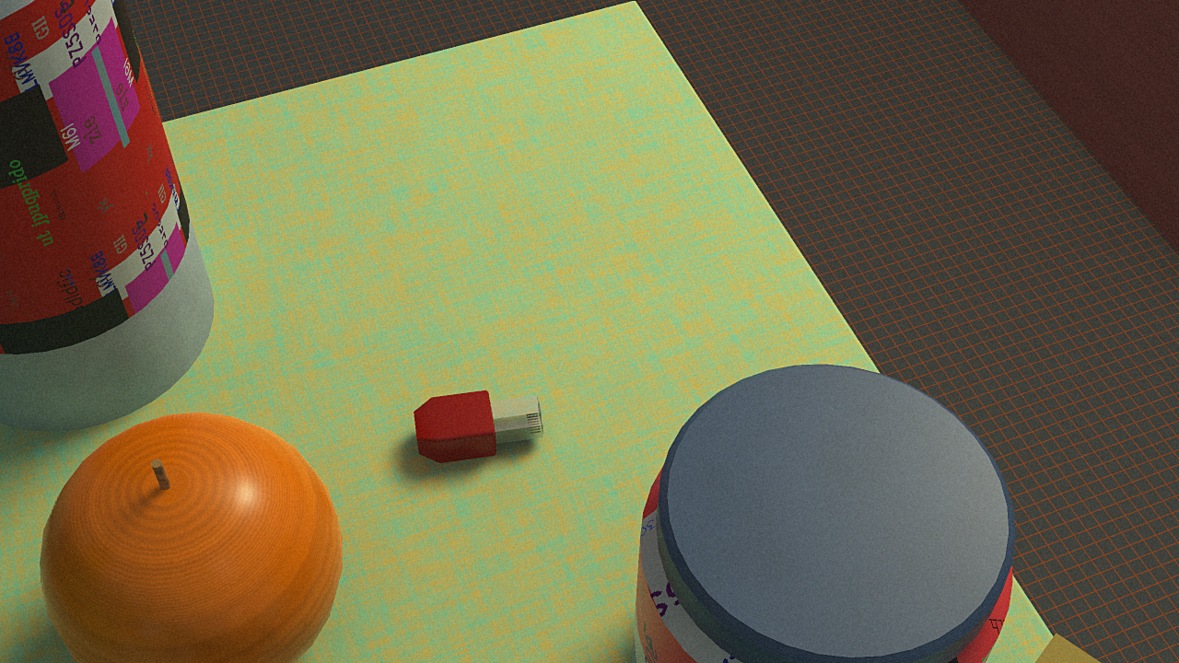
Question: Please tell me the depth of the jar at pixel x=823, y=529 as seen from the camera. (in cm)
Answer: 32.8

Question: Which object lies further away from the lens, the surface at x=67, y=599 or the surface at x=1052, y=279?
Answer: surface at x=1052, y=279

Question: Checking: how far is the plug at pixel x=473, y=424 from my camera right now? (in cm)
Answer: 44.6

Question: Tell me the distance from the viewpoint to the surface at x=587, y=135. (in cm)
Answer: 54.3

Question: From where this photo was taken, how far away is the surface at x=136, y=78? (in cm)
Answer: 40.3

